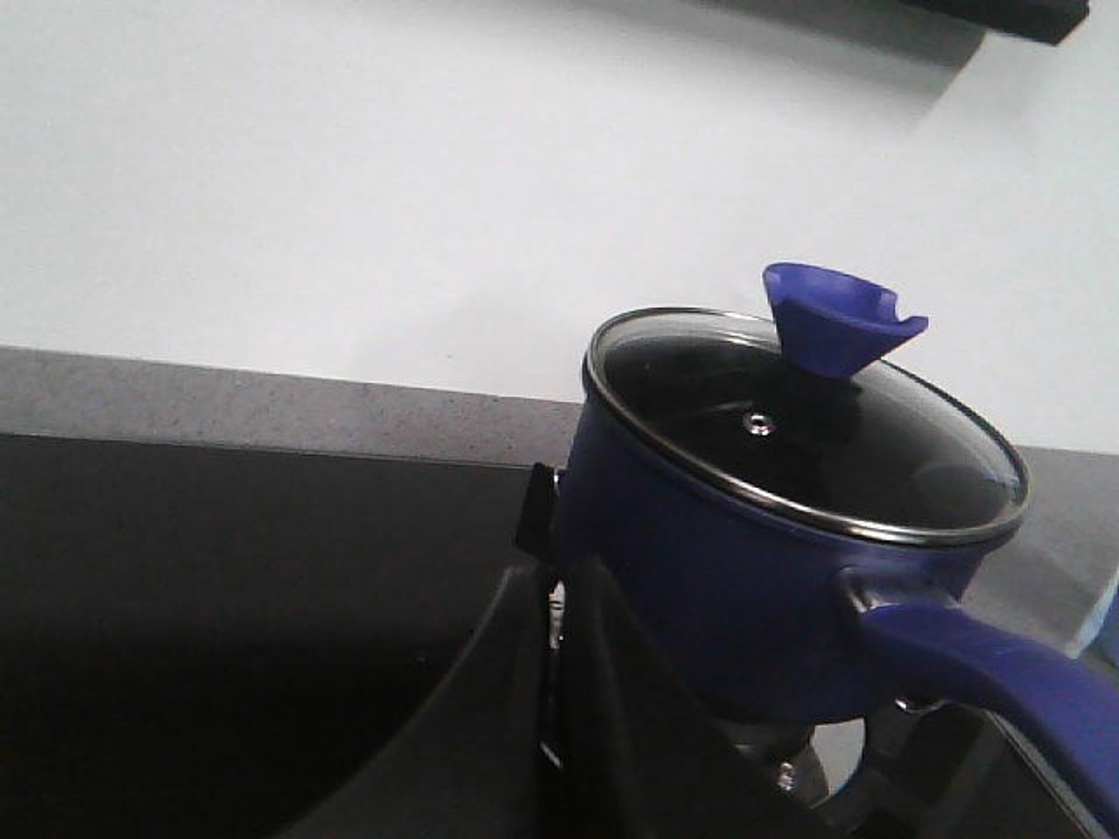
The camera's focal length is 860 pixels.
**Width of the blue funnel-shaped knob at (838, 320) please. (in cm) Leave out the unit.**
4.5

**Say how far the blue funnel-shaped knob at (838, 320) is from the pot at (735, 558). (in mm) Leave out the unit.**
86

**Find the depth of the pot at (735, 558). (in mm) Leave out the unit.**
273

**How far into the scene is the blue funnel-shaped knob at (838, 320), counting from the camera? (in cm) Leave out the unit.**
28.7

